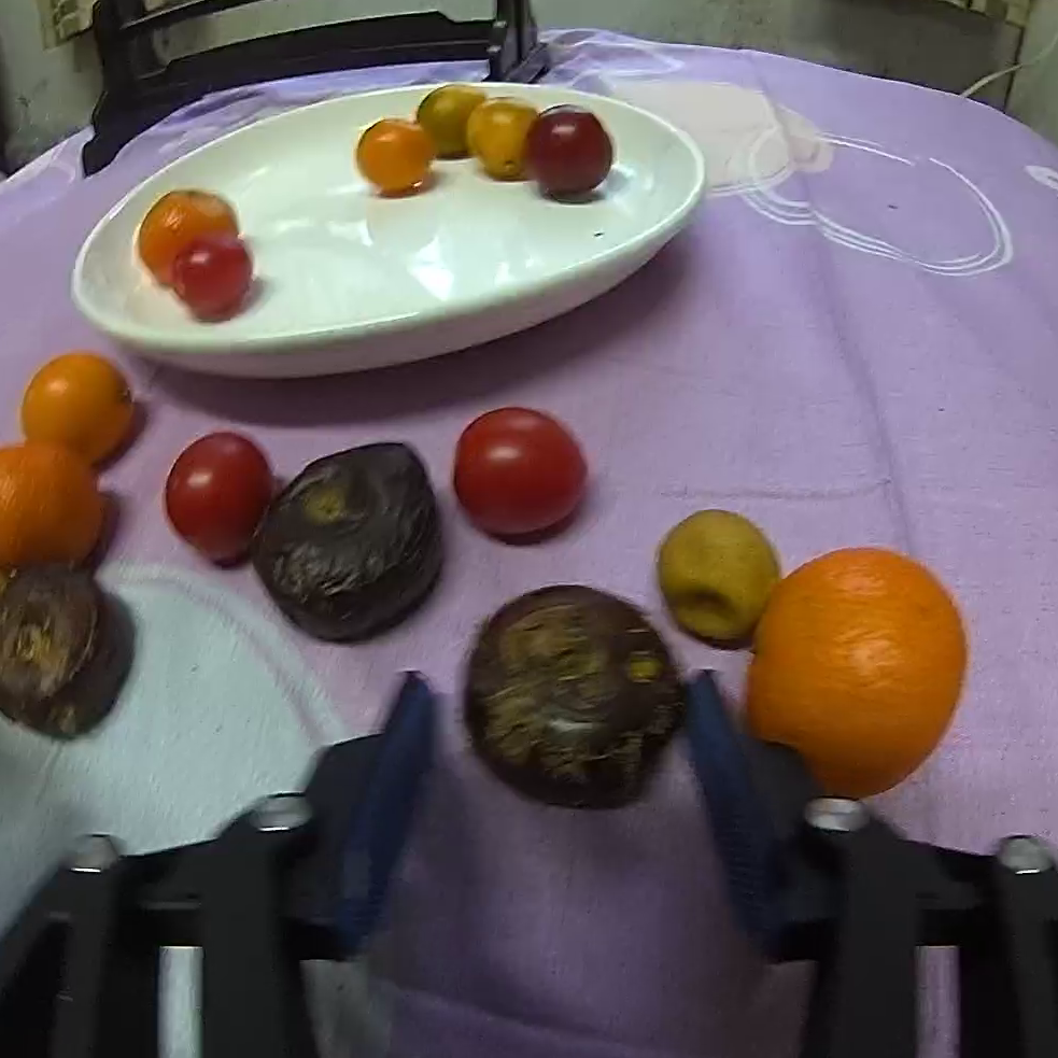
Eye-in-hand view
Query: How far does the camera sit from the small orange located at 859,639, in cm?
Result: Around 10 centimetres.
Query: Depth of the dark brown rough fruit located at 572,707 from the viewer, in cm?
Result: Depth: 11 centimetres.
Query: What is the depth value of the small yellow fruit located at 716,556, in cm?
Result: Roughly 13 centimetres.
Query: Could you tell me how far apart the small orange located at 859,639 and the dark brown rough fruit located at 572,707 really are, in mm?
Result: It's about 49 millimetres.
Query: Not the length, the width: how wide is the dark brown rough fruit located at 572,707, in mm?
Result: Maybe 39 millimetres.
